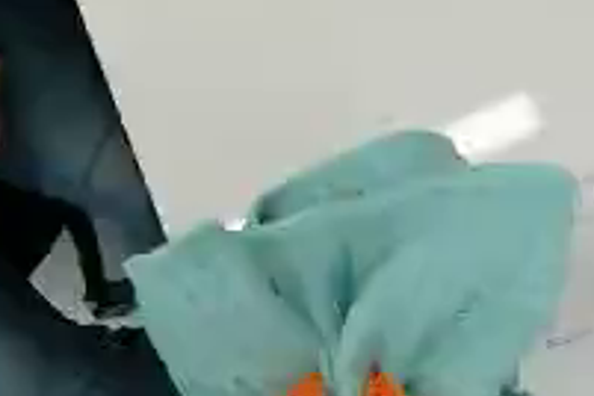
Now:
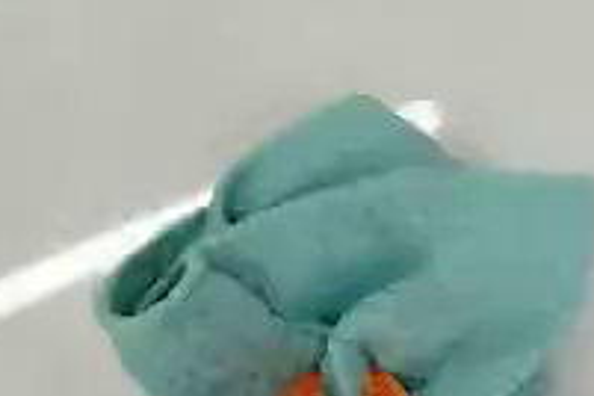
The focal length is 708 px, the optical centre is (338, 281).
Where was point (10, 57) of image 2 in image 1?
[259, 9]
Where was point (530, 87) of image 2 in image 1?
out of view
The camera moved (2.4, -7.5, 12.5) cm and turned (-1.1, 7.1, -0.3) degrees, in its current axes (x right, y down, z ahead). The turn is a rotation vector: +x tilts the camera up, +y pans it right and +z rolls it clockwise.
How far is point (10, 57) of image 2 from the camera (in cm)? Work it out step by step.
Match in image 1: (259, 9)
Lens distortion: small
Without the rotation = (259, 9) rotated by (1.1, -7.1, 0.3) degrees = (169, -14)
Shift in x = 169 - 10 = 159 px
Pixels from centre = 169 - 338 = -169 px
Depth = (focal length × move right - pixels from centre × move ahead) / shift = (708 × 2.4 - (-169) × 12.5) / 159 = (1699.2 - (-2112.5)) / 159 = 3811.7 / 159 = 24.0 cm
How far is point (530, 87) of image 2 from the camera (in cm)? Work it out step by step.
Match in image 1: out of view, so can't triangulate
Depth by eye ≈ 20.8 cm
